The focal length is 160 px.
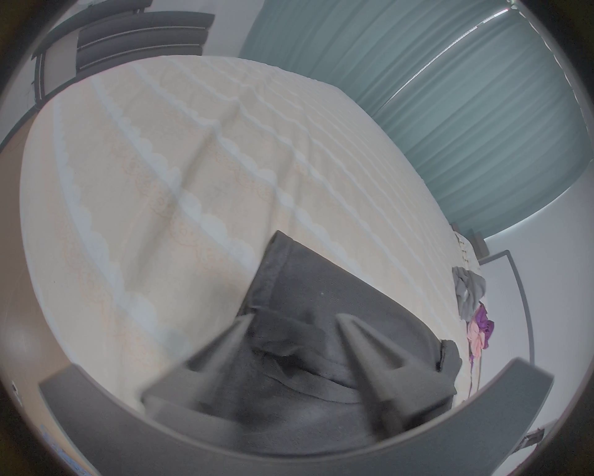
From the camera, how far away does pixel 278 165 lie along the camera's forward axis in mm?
178

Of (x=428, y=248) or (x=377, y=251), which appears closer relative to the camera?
(x=377, y=251)

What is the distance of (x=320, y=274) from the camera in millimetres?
134

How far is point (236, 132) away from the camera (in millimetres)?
165

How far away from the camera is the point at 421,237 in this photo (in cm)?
36.9

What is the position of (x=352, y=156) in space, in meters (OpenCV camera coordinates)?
(0.118, -0.174, 0.310)

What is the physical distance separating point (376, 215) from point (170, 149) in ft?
0.97

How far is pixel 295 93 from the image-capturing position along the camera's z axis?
332 mm

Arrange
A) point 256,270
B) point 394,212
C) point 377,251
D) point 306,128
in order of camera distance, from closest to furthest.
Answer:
point 256,270
point 377,251
point 306,128
point 394,212

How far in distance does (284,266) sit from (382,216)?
22.8 cm

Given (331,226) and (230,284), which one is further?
(331,226)

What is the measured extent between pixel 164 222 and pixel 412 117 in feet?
5.37

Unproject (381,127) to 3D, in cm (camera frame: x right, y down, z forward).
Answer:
(72.4, -94.6, 110.1)

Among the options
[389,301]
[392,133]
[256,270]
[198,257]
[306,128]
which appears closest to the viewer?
[198,257]

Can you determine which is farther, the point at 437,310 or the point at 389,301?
the point at 437,310

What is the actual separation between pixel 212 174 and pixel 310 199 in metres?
0.11

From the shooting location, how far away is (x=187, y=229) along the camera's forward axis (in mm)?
101

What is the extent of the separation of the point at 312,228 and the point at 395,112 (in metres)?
1.51

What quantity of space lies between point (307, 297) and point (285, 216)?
0.260 ft

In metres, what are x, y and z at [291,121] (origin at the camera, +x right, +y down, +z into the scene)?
(-0.009, -0.204, 0.241)

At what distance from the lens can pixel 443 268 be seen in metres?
0.41

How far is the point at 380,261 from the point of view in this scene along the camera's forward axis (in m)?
0.21

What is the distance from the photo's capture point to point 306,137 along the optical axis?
0.785 ft
